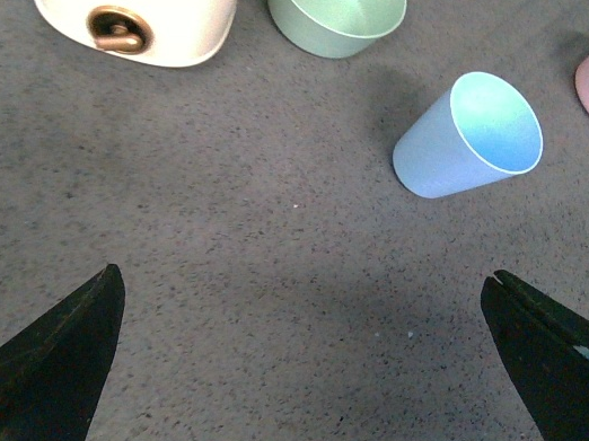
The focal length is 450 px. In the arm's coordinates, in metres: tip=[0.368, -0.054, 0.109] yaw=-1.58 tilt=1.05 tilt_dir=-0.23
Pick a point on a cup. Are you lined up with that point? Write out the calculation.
Cup: pixel (478, 137)
Going straight down, the gripper lands at: (155, 365)
Error right in the picture ~ 0.217 m
Error up in the picture ~ 0.170 m
Picture right, in the arm's axes = (cos(yaw), sin(yaw)) = (cos(-1.58), sin(-1.58)) = (-0.009, -1.000)
Picture up, in the arm's axes = (-sin(yaw), cos(yaw)) = (1.000, -0.009)
Move = error right * picture right + error up * picture up = 0.217 * (-0.009, -1.000) + 0.170 * (1.000, -0.009) = (0.168, -0.219) m
Goal = tip + move = (0.368, -0.054) + (0.168, -0.219) = (0.536, -0.273) m
Length of the move = sqrt(0.168**2 + (-0.219)**2) = 0.276 m
Lined up (within 0.02 m)? 0.276 >= 0.02, so no
